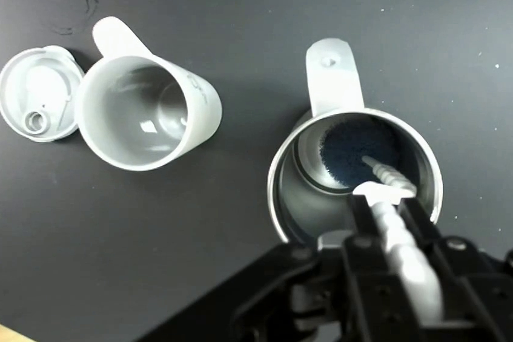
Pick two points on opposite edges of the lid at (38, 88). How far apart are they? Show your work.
Actual size ≈ 9.1 cm
Edge pixels: (32, 140), (44, 47)
Size in pixels = √((44 − 32)² + (140 − 47)²) = 94 px
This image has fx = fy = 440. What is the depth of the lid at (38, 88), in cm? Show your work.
Depth = focal length × actual size / size in pixels = 440 × 9.1 / 94 = 42.6 cm
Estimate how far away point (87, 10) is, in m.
0.432
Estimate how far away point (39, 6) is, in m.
0.433
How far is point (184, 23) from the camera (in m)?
0.430
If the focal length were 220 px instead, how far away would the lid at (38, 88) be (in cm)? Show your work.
Depth = focal length × actual size / size in pixels = 220 × 9.1 / 94 = 21.3 cm
